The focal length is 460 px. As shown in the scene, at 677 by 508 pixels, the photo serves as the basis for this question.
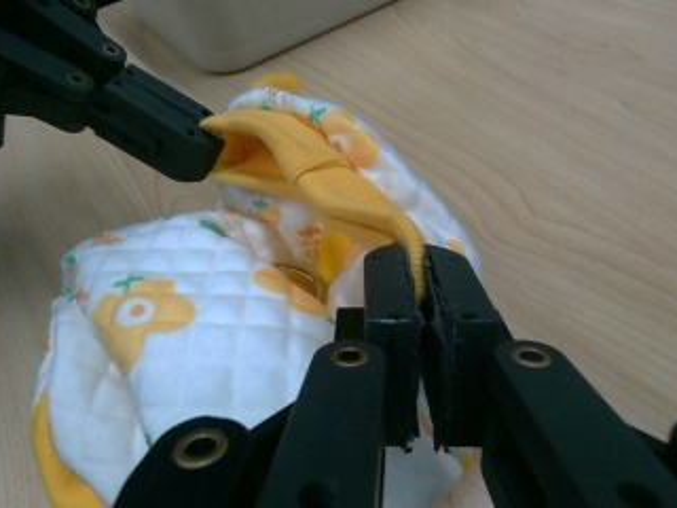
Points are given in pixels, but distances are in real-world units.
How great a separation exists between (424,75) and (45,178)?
0.244m

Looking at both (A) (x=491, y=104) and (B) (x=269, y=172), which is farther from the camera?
(A) (x=491, y=104)

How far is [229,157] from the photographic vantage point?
0.550 ft

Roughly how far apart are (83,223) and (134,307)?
189 millimetres

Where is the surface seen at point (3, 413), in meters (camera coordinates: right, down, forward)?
(-0.130, 0.062, 0.188)

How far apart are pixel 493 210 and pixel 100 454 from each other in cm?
18.6

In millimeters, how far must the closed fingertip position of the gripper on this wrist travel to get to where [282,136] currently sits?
55

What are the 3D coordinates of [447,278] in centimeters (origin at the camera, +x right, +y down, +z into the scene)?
(2.1, 0.5, 8.5)

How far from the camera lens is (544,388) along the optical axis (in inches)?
2.33

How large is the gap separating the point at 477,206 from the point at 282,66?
0.193 m

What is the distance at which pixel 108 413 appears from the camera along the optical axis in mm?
92

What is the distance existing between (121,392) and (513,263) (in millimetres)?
160

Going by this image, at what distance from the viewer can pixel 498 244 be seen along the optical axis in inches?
8.08

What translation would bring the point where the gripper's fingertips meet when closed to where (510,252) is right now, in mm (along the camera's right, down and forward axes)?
(60, -7, 90)

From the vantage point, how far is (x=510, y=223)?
21.2cm

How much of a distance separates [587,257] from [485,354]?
0.148m

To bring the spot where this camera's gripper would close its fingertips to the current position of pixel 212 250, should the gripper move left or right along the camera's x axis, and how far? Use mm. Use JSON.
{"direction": "left", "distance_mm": 49}

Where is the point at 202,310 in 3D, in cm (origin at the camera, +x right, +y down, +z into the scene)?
(-2.7, 1.1, 9.4)

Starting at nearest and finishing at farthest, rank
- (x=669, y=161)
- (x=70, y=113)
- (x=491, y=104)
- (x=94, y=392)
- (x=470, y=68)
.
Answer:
(x=94, y=392), (x=70, y=113), (x=669, y=161), (x=491, y=104), (x=470, y=68)

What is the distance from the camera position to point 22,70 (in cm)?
14.5

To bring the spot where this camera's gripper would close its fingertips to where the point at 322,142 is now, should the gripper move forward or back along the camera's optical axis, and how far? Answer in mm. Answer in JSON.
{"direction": "forward", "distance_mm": 19}

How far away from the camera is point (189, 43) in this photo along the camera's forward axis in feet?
1.071

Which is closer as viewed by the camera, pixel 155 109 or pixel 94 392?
pixel 94 392

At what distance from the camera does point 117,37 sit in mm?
409

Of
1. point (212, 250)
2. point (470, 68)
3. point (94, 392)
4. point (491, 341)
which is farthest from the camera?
point (470, 68)

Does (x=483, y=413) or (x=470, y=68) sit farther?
(x=470, y=68)

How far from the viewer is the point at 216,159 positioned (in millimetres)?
168
